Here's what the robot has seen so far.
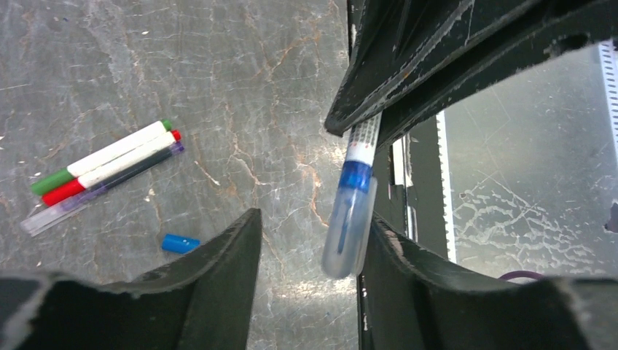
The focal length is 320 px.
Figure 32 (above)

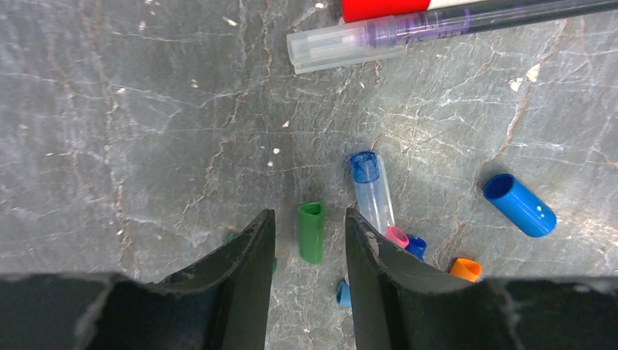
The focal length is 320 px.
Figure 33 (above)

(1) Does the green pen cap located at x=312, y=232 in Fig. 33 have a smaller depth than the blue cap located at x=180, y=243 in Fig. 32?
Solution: Yes.
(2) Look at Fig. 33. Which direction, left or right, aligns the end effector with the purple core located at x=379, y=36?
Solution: Right.
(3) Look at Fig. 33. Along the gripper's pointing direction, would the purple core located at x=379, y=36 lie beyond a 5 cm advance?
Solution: No.
